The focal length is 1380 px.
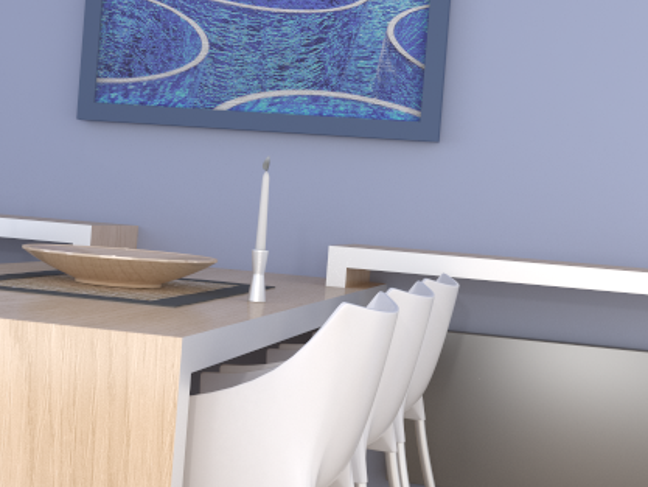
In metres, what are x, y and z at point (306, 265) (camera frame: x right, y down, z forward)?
(-0.06, 0.07, 4.66)

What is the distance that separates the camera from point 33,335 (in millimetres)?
2363

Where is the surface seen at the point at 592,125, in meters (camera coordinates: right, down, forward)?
(0.85, -0.38, 4.48)

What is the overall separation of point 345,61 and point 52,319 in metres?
2.32

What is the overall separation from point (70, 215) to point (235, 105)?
725mm

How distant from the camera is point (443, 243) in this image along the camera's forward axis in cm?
457

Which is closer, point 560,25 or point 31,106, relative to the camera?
point 560,25

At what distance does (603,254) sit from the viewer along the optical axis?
14.7 ft

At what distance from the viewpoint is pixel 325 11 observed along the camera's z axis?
457 centimetres

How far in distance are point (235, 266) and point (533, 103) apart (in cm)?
113

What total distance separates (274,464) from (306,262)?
2.24 metres

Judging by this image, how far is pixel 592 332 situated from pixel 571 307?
4.0 inches

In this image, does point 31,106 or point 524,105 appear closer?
point 524,105

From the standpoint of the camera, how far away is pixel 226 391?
2.47m

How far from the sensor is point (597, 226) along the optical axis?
448 centimetres

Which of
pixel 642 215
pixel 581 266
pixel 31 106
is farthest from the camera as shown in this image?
pixel 31 106

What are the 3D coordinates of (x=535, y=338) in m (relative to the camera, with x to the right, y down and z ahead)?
(0.68, 0.30, 4.52)

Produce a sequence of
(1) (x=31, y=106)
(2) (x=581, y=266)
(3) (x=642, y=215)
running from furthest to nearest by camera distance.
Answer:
1. (1) (x=31, y=106)
2. (3) (x=642, y=215)
3. (2) (x=581, y=266)

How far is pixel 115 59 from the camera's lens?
4709mm

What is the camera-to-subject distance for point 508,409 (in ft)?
14.6

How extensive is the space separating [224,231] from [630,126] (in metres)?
1.37

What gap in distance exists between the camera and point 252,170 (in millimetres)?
4694

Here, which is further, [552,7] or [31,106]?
[31,106]
